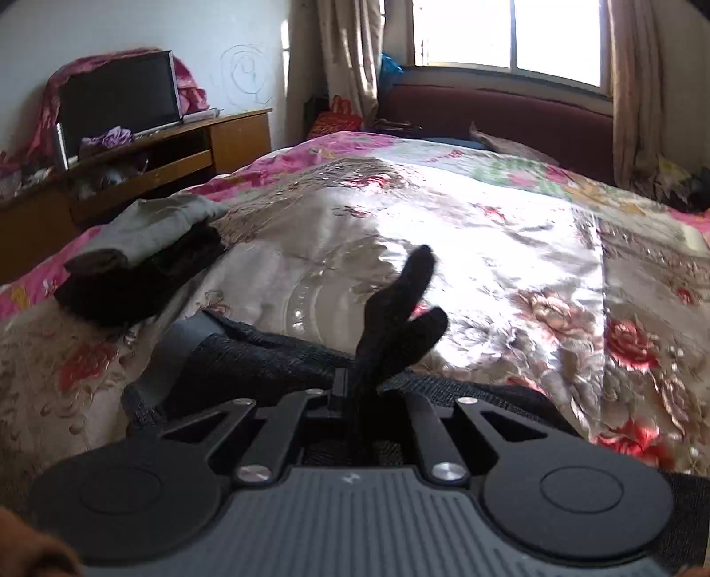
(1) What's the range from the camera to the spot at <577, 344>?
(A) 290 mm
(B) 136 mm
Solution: (A) 290 mm
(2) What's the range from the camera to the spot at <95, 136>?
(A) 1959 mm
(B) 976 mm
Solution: (B) 976 mm
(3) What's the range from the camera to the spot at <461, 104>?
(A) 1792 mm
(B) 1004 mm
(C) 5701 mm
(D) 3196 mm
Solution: (A) 1792 mm
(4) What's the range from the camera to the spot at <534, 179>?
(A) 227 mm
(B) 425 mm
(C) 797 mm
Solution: (C) 797 mm
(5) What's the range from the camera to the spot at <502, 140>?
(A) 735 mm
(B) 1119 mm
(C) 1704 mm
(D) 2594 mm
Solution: (C) 1704 mm
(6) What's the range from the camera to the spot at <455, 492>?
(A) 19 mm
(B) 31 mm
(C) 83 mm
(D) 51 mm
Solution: (D) 51 mm
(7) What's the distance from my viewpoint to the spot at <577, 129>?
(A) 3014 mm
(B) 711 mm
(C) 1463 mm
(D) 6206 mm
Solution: (C) 1463 mm
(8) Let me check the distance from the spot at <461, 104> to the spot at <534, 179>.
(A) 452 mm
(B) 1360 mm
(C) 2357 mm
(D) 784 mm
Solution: (B) 1360 mm
